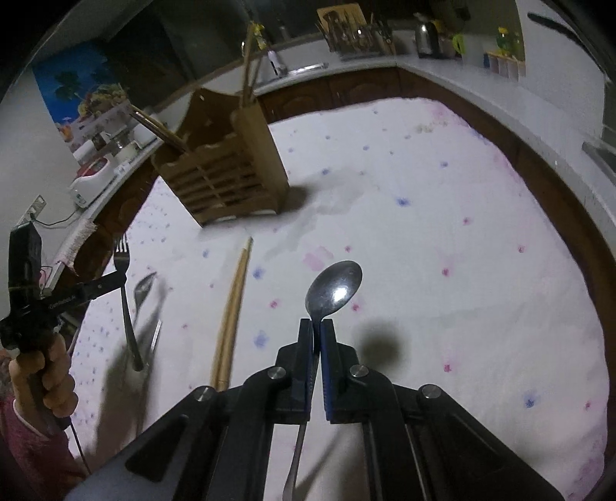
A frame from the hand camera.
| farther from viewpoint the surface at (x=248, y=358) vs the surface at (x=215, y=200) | surface at (x=215, y=200) |
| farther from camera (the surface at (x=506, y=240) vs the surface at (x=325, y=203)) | surface at (x=325, y=203) |
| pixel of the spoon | (x=334, y=289) |
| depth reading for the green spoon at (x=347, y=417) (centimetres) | Not visible |
